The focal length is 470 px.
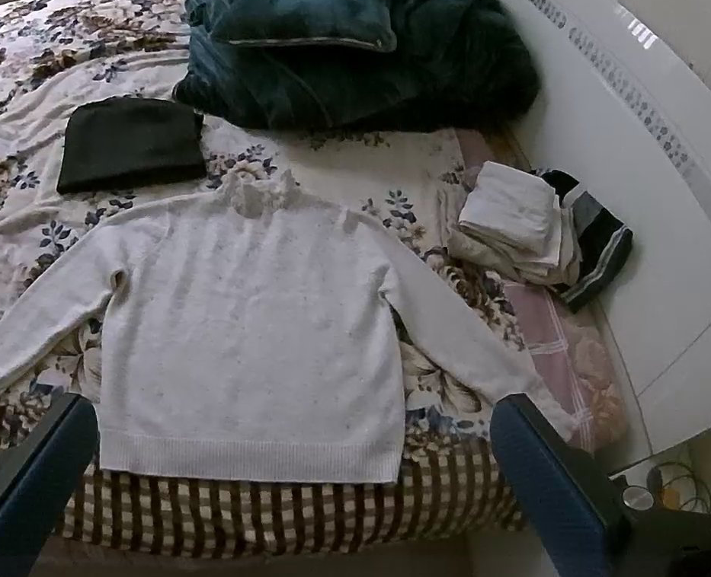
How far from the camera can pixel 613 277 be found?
2.640 ft

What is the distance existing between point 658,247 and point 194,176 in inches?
34.01

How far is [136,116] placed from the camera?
0.858 m

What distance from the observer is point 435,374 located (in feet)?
2.321

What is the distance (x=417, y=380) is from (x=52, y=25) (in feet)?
4.719

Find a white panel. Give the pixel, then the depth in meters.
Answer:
(679, 172), 0.642 meters

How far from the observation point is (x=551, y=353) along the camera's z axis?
30.05 inches

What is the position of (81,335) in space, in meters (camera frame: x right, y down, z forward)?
(-0.415, 0.077, 0.630)

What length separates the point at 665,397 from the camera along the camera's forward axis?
2.201 ft

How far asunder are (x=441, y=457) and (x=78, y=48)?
1.305 m

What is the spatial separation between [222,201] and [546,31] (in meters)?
0.830

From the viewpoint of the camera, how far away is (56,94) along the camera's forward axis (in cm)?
89.2

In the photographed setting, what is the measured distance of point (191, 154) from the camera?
83.8cm

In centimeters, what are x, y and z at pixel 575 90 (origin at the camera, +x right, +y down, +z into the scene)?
(48.4, -40.8, 86.1)

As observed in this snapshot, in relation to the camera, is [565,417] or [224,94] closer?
[565,417]

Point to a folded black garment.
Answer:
(132, 147)

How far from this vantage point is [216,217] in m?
0.794

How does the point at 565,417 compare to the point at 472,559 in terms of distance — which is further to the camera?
the point at 472,559
